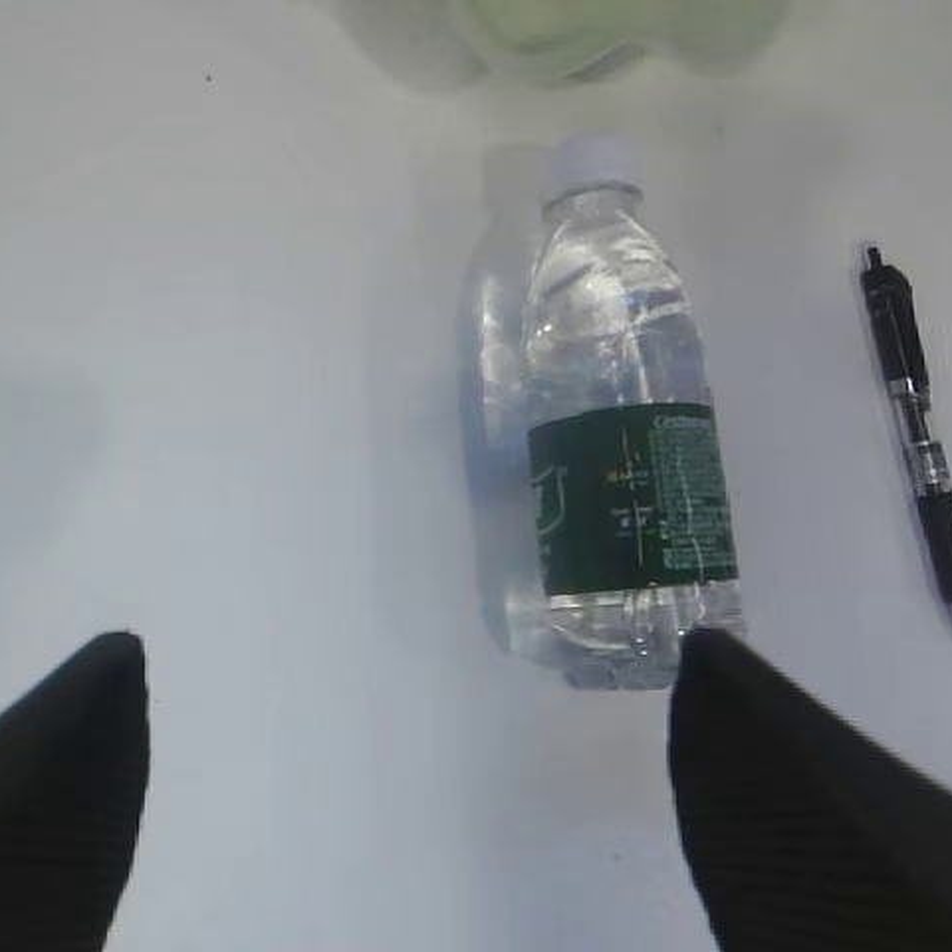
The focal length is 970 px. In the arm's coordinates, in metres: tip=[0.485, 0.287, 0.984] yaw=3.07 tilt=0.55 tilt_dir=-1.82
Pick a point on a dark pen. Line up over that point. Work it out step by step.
Dark pen: pixel (889, 292)
Spot straight below the gripper: (332, 646)
Gap right in the picture: about 0.200 m
Gap up in the picture: about 0.129 m
Picture right, in the arm's axes = (cos(yaw), sin(yaw)) = (cos(3.07), sin(3.07)) = (-0.997, 0.072)
Picture up, in the arm's axes = (-sin(yaw), cos(yaw)) = (-0.072, -0.997)
Move = gap right * picture right + gap up * picture up = 0.200 * (-0.997, 0.072) + 0.129 * (-0.072, -0.997) = (-0.209, -0.114) m
Goal = tip + move = (0.485, 0.287) + (-0.209, -0.114) = (0.276, 0.173) m
Length of the move = sqrt((-0.209)^2 + (-0.114)^2) = 0.238 m
Lined up already (within 0.02 m)? 0.238 >= 0.02, so no
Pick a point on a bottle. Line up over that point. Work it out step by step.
Bottle: pixel (637, 554)
Spot straight below the gripper: (332, 646)
Gap right in the picture: about 0.085 m
Gap up in the picture: about 0.028 m
Picture right, in the arm's axes = (cos(yaw), sin(yaw)) = (cos(3.07), sin(3.07)) = (-0.997, 0.072)
Picture up, in the arm's axes = (-sin(yaw), cos(yaw)) = (-0.072, -0.997)
Move = gap right * picture right + gap up * picture up = 0.085 * (-0.997, 0.072) + 0.028 * (-0.072, -0.997) = (-0.087, -0.022) m
Goal = tip + move = (0.485, 0.287) + (-0.087, -0.022) = (0.398, 0.265) m
Length of the move = sqrt((-0.087)^2 + (-0.022)^2) = 0.090 m
Lined up already (within 0.02 m)? 0.090 >= 0.02, so no
